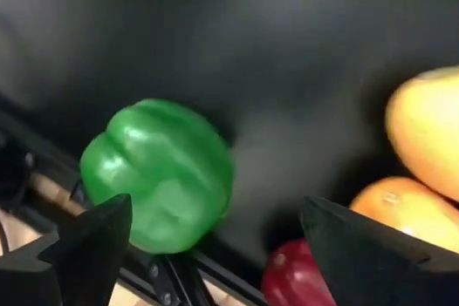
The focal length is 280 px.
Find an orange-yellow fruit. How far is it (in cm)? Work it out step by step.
Location: (429, 105)
Edge pixels: (428, 72), (428, 185)
Size in pixels = 185 - 72 = 113 px
Actual size ≈ 5.5 cm
Distance from the camera = focal length × actual size / size in pixels = 280 × 5.5 / 113 = 13.6 cm
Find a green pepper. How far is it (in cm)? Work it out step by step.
Location: (158, 158)
Edge pixels: (111, 120), (212, 228)
Size in pixels = √((212 - 111)² + (228 - 120)²) = 148 px
Actual size ≈ 7.7 cm
Distance from the camera = focal length × actual size / size in pixels = 280 × 7.7 / 148 = 14.6 cm
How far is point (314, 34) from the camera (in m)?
0.159
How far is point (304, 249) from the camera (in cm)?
15.8
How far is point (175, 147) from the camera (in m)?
0.137
